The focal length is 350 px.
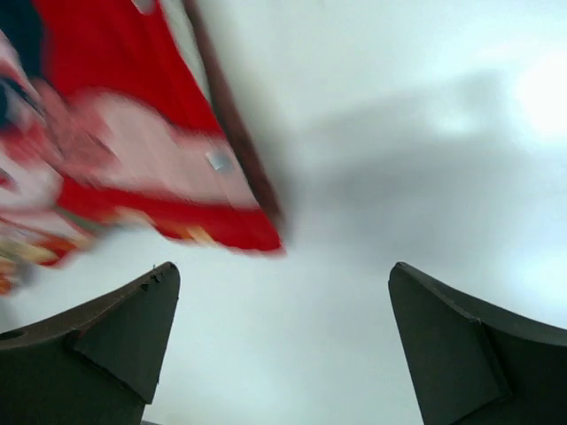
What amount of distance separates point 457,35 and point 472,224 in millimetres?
137

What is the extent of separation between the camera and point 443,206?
0.899 feet

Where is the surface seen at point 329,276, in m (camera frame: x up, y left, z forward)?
(-0.060, -0.040, 0.336)

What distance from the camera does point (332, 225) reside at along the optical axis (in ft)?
1.049

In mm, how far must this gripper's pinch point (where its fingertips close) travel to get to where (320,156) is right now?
178

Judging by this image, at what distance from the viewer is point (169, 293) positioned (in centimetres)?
13.5

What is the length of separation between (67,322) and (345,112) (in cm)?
25.3

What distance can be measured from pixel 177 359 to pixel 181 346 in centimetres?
2.5

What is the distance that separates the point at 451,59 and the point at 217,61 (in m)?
0.202

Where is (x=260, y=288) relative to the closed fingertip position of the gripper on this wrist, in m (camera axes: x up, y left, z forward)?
(-0.056, 0.027, 0.229)

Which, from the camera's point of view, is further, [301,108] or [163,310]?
[301,108]

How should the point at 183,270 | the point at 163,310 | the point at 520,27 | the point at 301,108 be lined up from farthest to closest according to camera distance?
1. the point at 183,270
2. the point at 301,108
3. the point at 520,27
4. the point at 163,310

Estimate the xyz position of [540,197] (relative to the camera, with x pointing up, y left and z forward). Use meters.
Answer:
(0.012, -0.179, 0.243)

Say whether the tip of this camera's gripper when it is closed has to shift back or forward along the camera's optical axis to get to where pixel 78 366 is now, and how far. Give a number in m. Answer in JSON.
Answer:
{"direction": "back", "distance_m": 0.072}

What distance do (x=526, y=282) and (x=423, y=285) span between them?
0.678ft

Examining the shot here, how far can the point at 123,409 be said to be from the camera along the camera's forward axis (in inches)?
3.82

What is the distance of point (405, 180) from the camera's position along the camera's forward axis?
0.281m

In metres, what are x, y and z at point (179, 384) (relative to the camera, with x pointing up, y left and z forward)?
(-0.243, 0.155, 0.495)

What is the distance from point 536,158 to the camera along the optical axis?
0.778 ft

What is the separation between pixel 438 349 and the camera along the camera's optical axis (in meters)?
0.100

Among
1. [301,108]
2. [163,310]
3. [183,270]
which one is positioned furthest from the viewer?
[183,270]

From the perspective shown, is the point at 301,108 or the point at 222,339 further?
the point at 222,339

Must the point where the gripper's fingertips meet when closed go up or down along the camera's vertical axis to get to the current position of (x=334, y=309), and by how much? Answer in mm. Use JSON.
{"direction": "down", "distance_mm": 70}

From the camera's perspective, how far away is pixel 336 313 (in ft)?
1.130

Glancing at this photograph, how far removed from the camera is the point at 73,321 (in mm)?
84

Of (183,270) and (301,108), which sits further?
(183,270)

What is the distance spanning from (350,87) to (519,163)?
0.136 meters
